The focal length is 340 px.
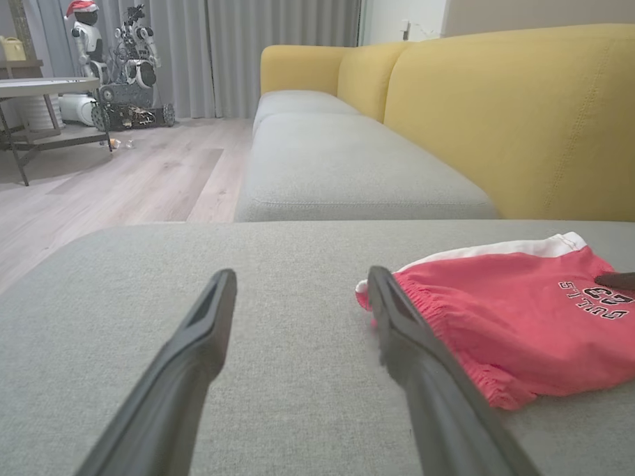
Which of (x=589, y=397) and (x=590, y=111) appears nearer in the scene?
(x=589, y=397)

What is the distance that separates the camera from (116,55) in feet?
9.689

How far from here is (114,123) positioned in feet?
9.329

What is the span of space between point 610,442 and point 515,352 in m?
0.089

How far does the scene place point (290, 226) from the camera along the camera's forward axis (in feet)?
1.623

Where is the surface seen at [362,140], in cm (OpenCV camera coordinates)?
(13.7, -29.8, 106.0)

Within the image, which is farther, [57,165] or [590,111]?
[57,165]

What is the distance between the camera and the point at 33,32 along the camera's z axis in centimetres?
284.7

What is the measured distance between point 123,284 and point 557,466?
0.392 meters

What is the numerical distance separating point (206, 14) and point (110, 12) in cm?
88.5

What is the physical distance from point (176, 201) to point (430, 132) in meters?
1.095

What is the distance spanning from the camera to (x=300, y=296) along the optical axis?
1.090 ft

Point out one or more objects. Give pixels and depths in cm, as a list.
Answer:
- low table [14,87]: 148.2 cm
- garment [523,318]: 27.8 cm
- yellow sofa backrest [551,109]: 66.9 cm

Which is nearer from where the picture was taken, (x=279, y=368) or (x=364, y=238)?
(x=279, y=368)

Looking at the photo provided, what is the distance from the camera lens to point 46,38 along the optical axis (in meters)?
3.056

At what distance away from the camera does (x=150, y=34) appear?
9.488ft

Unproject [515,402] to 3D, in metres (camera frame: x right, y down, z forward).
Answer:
(0.131, 0.109, 0.225)

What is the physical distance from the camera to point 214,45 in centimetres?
330.8
